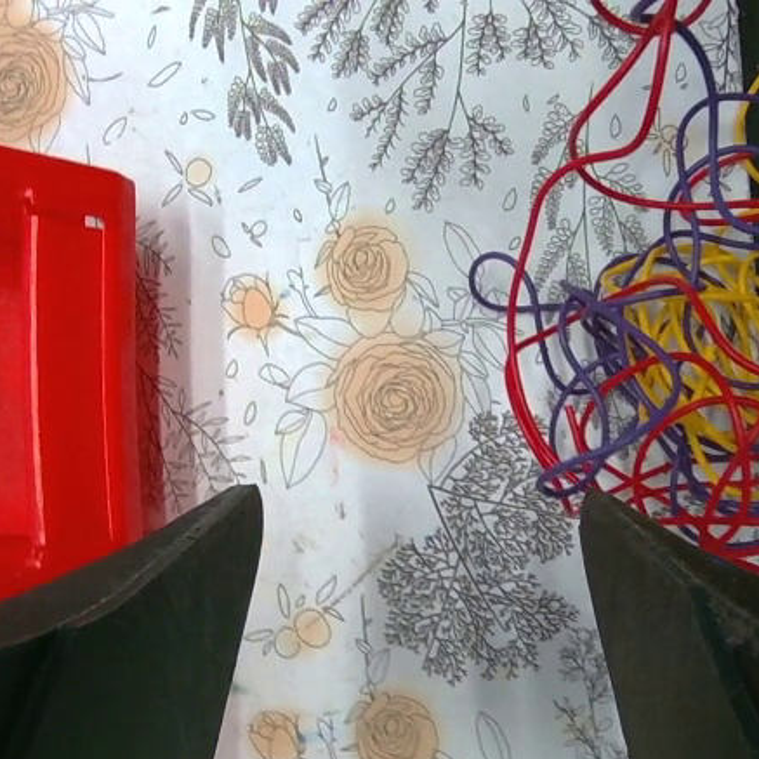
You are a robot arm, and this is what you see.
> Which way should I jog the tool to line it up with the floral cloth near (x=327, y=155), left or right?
Left
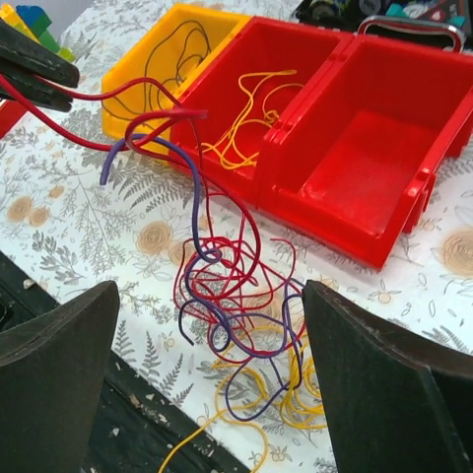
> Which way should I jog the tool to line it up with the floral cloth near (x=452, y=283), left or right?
Right
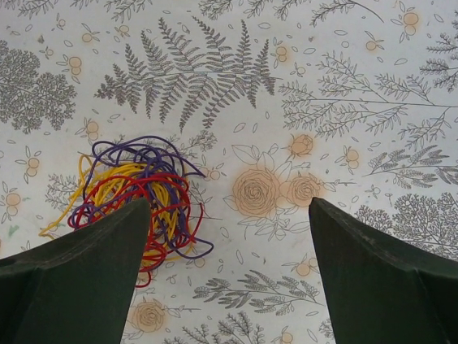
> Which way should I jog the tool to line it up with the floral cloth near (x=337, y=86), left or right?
Right
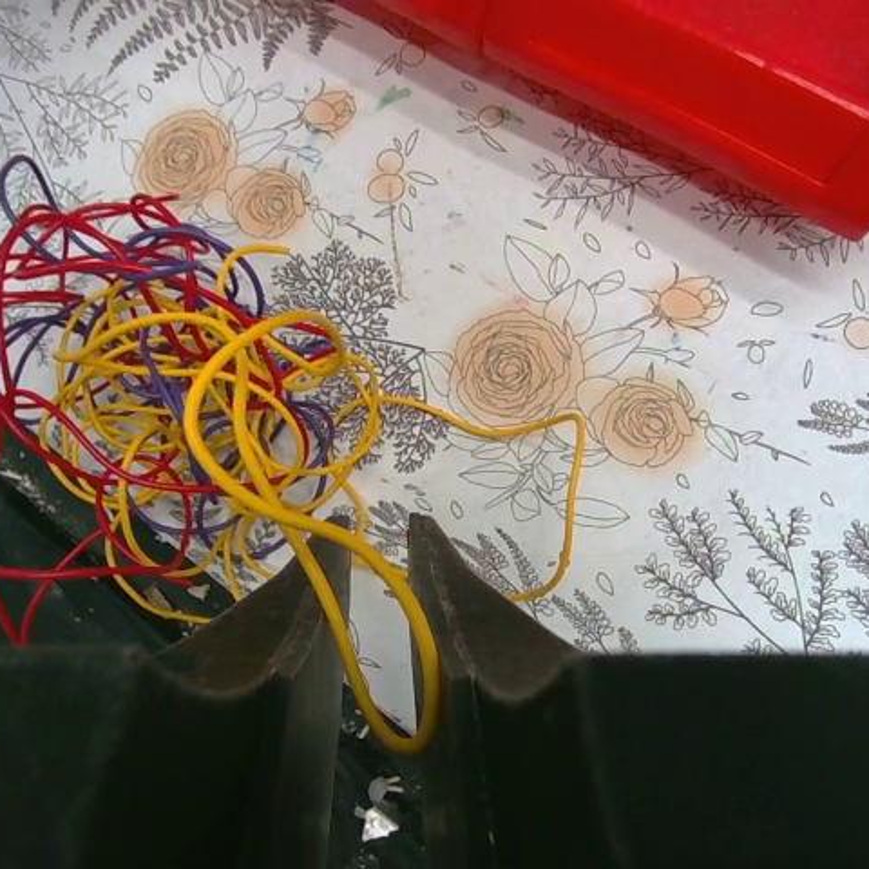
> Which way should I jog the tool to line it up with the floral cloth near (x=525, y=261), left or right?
Right
